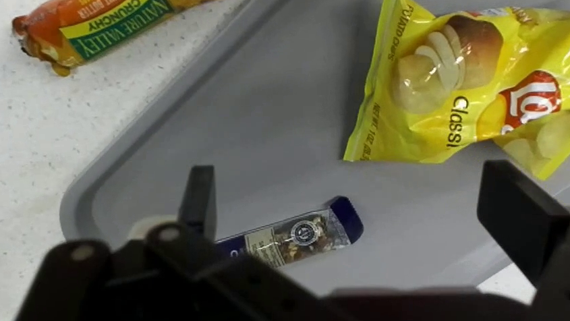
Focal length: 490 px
Q: Distance of the spot at pixel 158,106 from the lens (centimetres)? Leave out the unit.
A: 32.0
Q: Straight-line distance, the yellow chip bag at pixel 494,78 to the grey tray at pixel 264,113 (centimetres)? Leave out the unit.
A: 14.9
Q: What's the length of the vector from the dark blue snack bar at pixel 308,232 to the spot at pixel 171,231 (centimetres)? Leave out the unit.
A: 27.8
Q: Length of the straight line joining the spot at pixel 523,111 and the spot at pixel 268,281 (centimetres)? Leave out the unit.
A: 24.5
Q: What is the depth value of the yellow chip bag at pixel 494,78 (centimetres)? Leave out the unit.
A: 30.3
Q: Which of the spot at pixel 171,231 and the dark blue snack bar at pixel 308,232 is at the front, depth-wise?
A: spot at pixel 171,231
